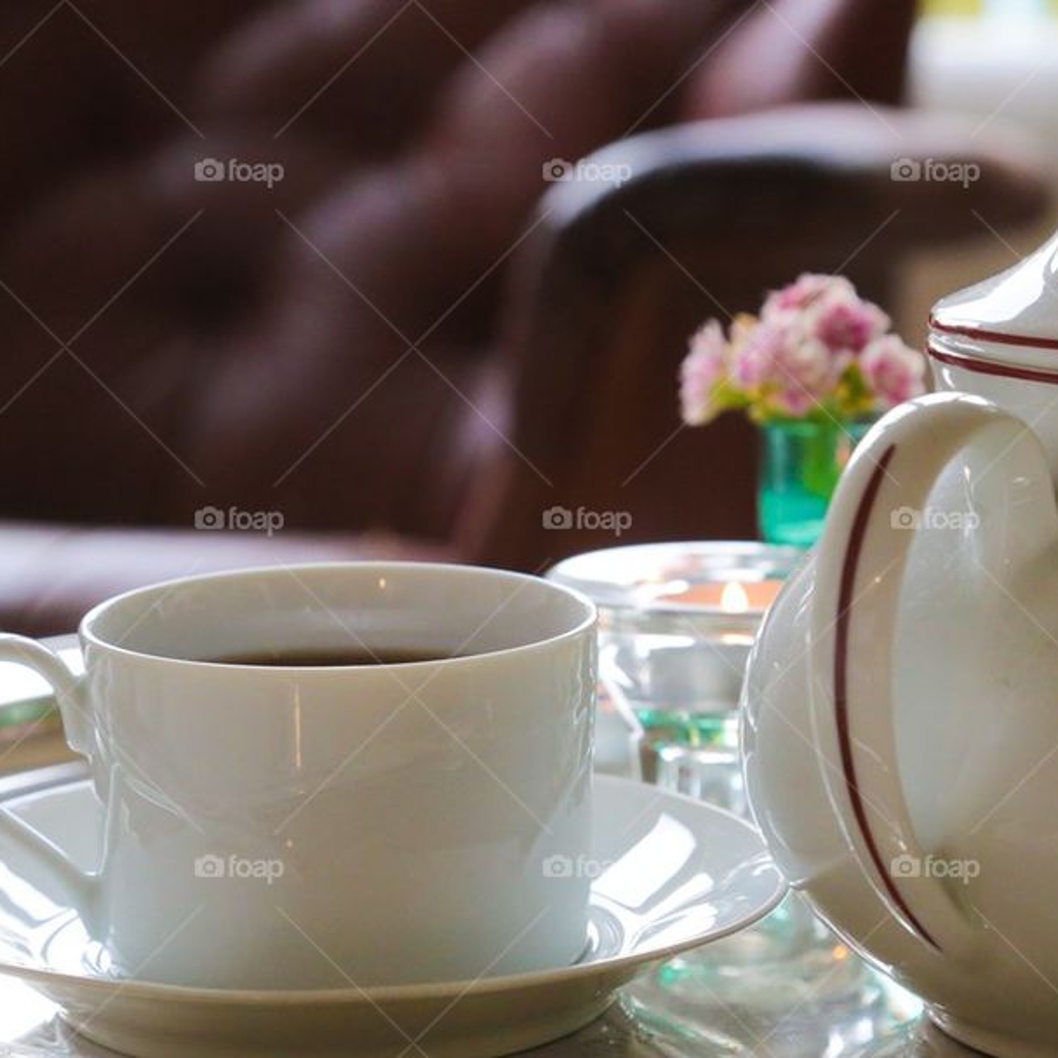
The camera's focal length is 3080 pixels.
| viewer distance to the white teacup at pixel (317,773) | 0.471 m |
